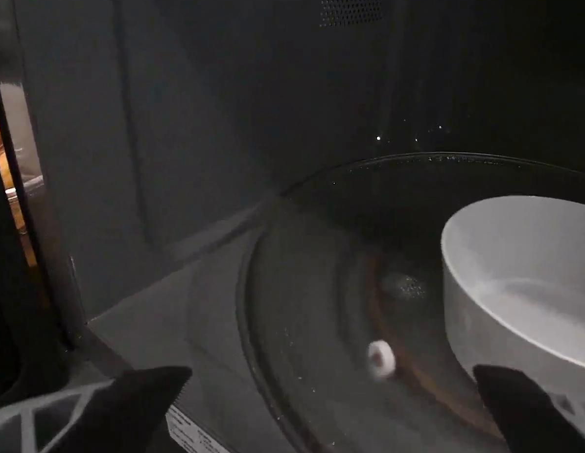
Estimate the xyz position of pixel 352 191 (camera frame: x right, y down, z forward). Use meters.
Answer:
(0.041, -0.025, 0.326)

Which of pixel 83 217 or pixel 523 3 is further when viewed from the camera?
pixel 523 3

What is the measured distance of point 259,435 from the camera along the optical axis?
0.575 ft

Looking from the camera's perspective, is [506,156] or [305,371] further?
[506,156]

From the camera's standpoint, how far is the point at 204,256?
10.44 inches

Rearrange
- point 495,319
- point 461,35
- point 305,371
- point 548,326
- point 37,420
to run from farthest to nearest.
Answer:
point 461,35
point 548,326
point 305,371
point 495,319
point 37,420

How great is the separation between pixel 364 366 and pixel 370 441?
1.50 inches

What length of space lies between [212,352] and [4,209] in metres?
0.10

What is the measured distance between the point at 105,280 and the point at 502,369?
0.18 metres

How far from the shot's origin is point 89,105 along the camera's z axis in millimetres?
188

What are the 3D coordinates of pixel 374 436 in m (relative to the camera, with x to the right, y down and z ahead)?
(0.029, 0.076, 0.165)

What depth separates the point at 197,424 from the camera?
0.18 metres

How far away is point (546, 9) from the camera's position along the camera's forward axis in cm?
33.5

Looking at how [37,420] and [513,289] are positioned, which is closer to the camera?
[37,420]

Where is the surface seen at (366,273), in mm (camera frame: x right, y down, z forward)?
(39, 24, 251)

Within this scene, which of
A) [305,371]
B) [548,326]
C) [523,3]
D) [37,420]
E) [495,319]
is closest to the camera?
[37,420]

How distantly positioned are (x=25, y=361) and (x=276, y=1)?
0.21 m

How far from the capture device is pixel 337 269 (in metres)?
0.25

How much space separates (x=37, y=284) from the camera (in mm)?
225

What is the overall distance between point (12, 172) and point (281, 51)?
15.0cm

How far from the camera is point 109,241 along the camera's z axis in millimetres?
219

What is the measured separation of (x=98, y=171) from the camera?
7.96 inches

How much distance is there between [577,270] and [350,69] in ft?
0.64
